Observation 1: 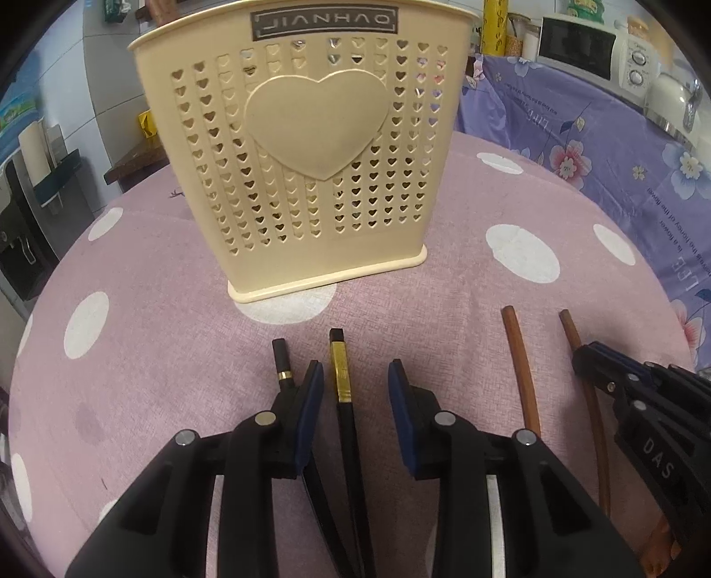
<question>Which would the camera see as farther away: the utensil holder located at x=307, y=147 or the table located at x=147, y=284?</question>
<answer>the table</answer>
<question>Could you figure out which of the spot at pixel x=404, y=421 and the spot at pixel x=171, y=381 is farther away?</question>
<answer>the spot at pixel x=171, y=381</answer>
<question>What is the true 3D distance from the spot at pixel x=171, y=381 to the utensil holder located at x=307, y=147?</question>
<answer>13.9 centimetres</answer>
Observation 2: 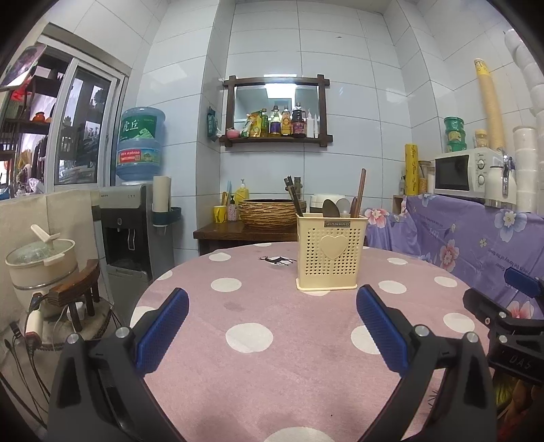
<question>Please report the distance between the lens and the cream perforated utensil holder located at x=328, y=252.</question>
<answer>40.1 centimetres</answer>
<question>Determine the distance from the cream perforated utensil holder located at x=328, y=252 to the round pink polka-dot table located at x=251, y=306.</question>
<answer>18.0 centimetres</answer>
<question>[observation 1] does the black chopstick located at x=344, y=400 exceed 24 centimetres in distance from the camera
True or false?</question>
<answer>false</answer>
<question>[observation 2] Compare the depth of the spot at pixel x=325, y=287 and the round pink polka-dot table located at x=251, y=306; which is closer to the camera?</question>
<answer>the round pink polka-dot table located at x=251, y=306</answer>
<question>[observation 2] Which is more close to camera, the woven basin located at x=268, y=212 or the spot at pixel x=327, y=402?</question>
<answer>the spot at pixel x=327, y=402</answer>
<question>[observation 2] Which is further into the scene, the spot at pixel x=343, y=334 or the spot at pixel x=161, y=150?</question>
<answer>the spot at pixel x=161, y=150</answer>
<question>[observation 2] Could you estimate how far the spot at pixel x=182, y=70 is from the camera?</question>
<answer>91.6 centimetres</answer>
